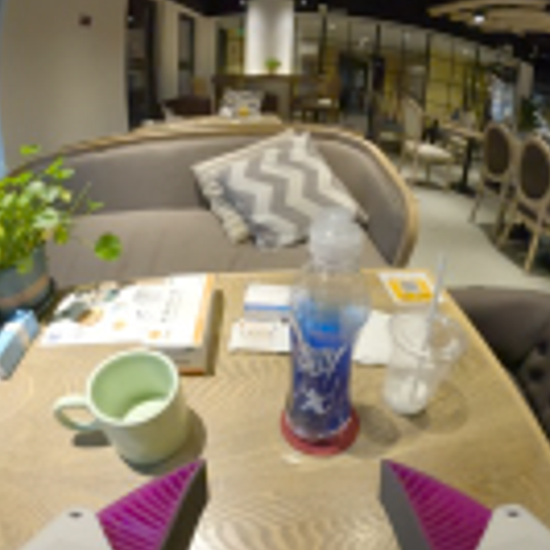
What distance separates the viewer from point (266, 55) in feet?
14.22

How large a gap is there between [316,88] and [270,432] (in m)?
6.12

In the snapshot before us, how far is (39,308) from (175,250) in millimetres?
672

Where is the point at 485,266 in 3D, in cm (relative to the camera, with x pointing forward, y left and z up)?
(226.3, -148.8, 10.6)

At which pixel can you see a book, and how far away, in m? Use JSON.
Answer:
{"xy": [163, 308], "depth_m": 0.477}

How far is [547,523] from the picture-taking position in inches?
9.23

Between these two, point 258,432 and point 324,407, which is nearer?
point 324,407

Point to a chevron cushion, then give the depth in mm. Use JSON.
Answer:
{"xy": [270, 184], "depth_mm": 1245}

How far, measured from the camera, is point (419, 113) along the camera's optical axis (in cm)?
330.2

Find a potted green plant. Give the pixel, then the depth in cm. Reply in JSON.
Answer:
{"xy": [6, 233], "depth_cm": 45.2}

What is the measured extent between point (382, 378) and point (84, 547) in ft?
1.41

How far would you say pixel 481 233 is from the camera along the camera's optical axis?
2.79 m

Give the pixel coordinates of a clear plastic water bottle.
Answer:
(328, 332)

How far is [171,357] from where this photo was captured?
0.43 meters

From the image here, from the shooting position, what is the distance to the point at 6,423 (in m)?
0.35

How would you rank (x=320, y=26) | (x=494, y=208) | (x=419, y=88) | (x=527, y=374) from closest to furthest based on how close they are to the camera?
(x=527, y=374) < (x=494, y=208) < (x=320, y=26) < (x=419, y=88)

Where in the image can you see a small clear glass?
(415, 357)

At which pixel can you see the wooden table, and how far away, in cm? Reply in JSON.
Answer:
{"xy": [266, 490], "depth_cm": 31.1}

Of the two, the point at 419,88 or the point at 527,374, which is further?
the point at 419,88

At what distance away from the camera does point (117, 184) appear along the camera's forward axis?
146.5 cm

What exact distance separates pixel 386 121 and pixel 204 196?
5212 mm

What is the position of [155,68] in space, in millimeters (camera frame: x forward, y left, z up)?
(3839, 1530, 2684)

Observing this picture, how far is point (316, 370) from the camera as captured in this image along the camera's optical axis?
0.29 m
